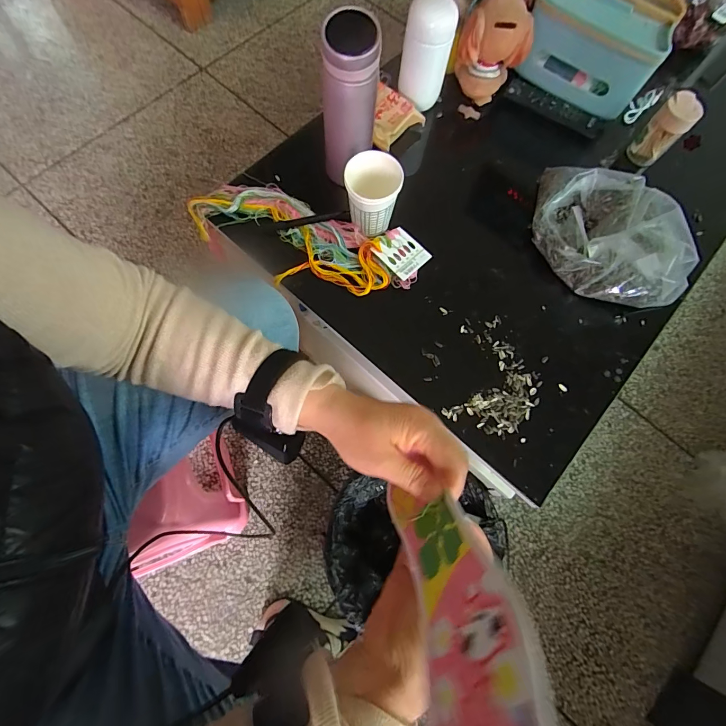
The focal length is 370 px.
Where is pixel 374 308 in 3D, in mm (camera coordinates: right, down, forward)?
(15, -72, 491)

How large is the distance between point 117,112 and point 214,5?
537 mm

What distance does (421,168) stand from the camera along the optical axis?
73.5 cm

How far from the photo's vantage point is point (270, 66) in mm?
1118

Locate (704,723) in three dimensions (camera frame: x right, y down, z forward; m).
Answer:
(0.566, 0.599, 0.599)

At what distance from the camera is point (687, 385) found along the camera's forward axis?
2.885ft

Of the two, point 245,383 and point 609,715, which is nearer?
point 245,383

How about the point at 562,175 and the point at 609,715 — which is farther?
the point at 609,715

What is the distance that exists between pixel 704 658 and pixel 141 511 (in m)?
1.02

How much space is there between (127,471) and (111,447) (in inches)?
1.45

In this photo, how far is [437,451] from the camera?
0.28 meters

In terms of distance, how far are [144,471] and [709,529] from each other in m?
1.09

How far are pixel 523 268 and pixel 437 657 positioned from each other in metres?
0.48

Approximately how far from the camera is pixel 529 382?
1.553 ft

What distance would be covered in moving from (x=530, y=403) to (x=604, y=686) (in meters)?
0.66

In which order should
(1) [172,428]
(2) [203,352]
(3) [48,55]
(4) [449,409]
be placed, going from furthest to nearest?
(3) [48,55], (4) [449,409], (1) [172,428], (2) [203,352]

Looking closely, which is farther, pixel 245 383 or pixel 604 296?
pixel 604 296

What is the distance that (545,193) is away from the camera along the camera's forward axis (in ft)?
1.78

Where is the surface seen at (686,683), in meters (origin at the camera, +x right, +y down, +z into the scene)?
(0.589, 0.586, 0.660)

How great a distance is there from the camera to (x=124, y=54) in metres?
1.09

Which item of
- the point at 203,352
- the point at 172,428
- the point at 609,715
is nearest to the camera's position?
the point at 203,352

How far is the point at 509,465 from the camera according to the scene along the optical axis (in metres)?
0.44

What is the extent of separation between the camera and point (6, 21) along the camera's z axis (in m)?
1.18
